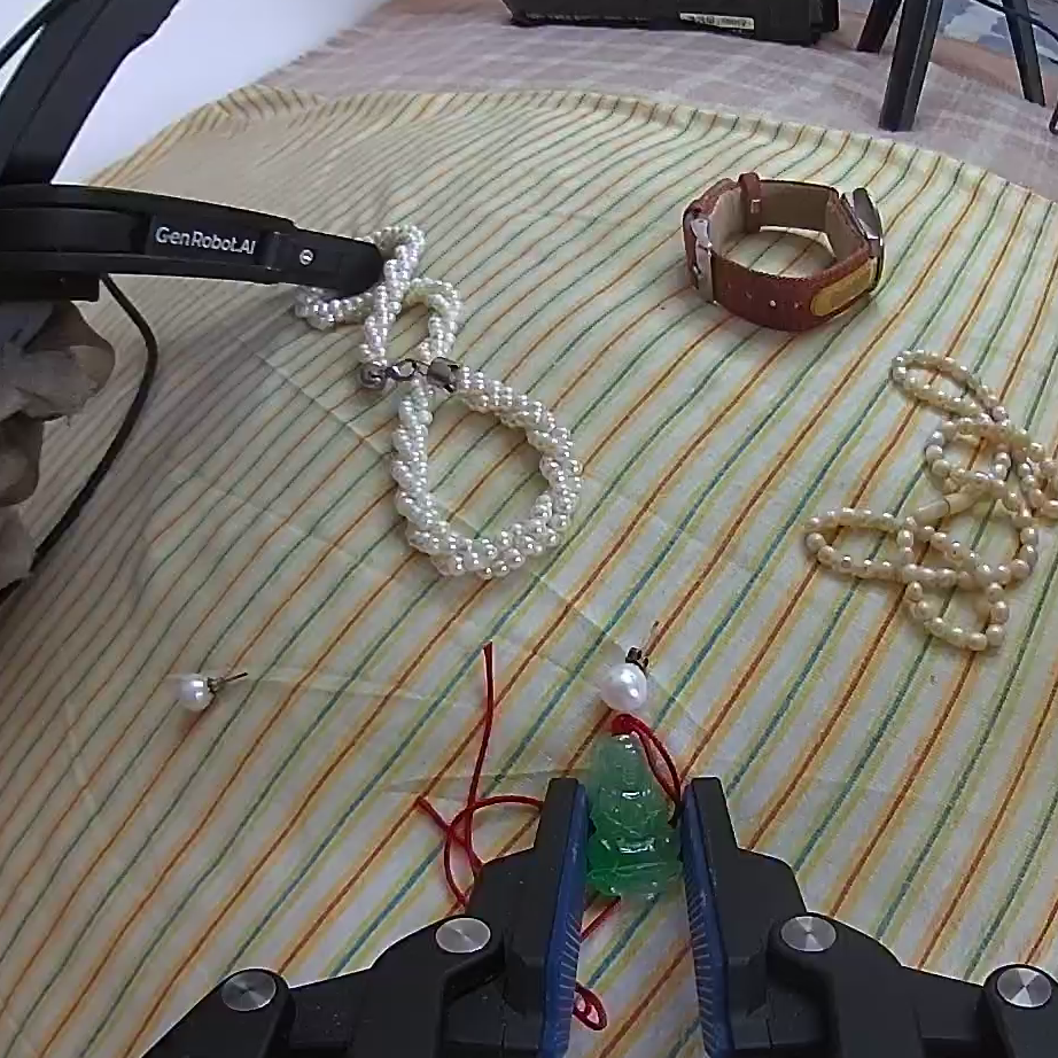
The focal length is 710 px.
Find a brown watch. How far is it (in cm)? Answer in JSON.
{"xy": [747, 204], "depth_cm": 18.8}
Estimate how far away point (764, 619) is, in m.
0.134
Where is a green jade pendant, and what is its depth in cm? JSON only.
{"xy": [632, 857], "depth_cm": 11.4}
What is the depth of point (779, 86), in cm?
26.7
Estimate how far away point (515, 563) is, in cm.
14.5
